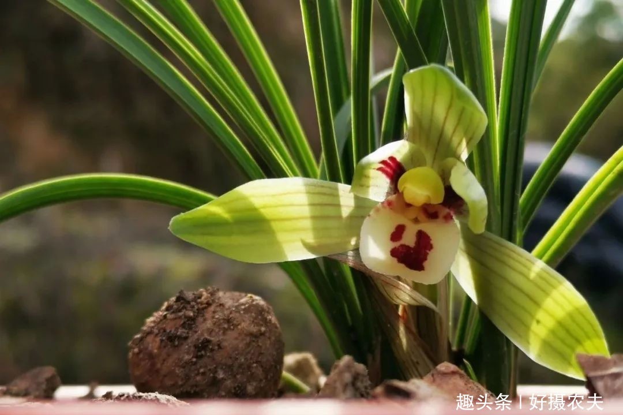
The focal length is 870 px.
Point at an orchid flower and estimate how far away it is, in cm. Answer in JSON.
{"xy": [410, 227], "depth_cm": 10.1}
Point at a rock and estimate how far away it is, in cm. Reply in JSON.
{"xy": [209, 347], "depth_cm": 11.2}
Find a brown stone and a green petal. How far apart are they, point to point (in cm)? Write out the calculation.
Brown stone: at (140, 399), depth ≈ 9.3 cm
Green petal: at (276, 220), depth ≈ 10.1 cm
Offset in the image plane ≈ 2.4 cm
Depth offset = 10.1 − 9.3 = 0.8 cm
Distance = √(offset in the image plane² + depth offset²) = √(2.4² + 0.8²) = 2.5 cm
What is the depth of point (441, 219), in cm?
10.1
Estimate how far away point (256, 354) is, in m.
0.113
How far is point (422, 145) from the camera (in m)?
0.102
